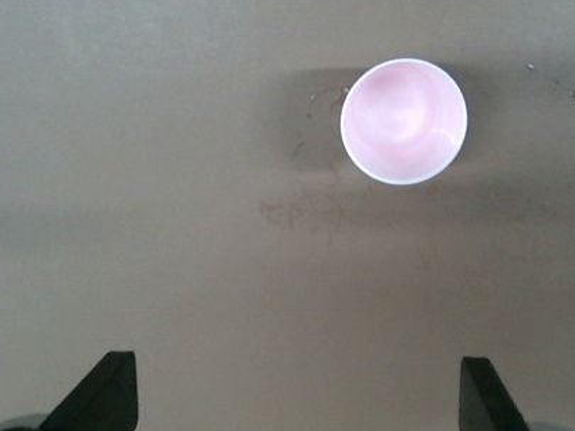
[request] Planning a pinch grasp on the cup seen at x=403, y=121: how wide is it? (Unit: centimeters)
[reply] 8.3 centimeters
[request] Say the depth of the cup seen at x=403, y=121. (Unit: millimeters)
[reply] 385 millimeters
